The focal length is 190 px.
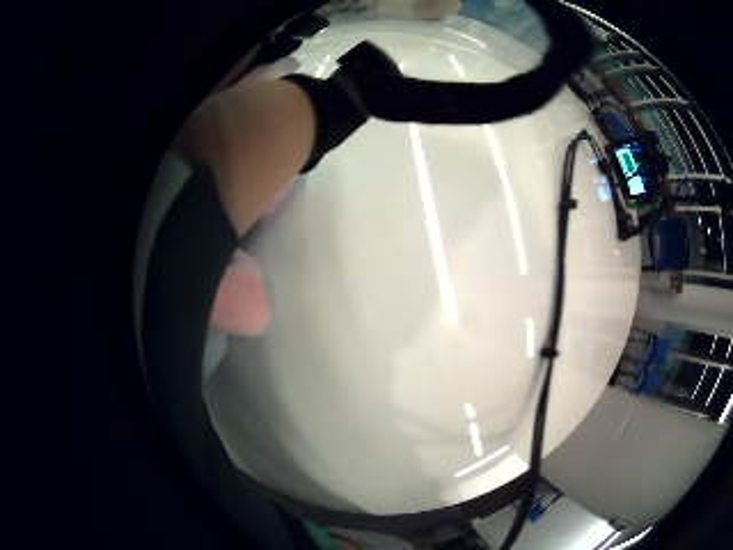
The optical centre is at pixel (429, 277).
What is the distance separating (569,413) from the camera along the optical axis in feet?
0.518
